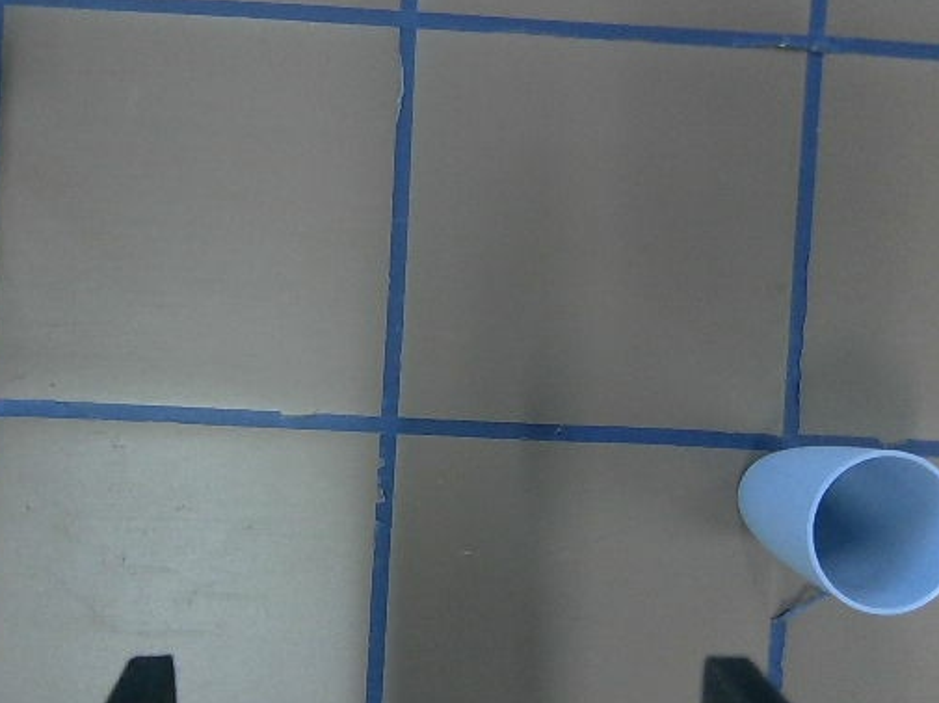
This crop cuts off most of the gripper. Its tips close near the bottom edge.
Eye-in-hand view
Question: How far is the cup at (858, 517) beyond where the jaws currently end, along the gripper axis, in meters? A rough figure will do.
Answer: approximately 0.33m

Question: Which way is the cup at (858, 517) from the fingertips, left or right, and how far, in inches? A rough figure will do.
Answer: 10in right

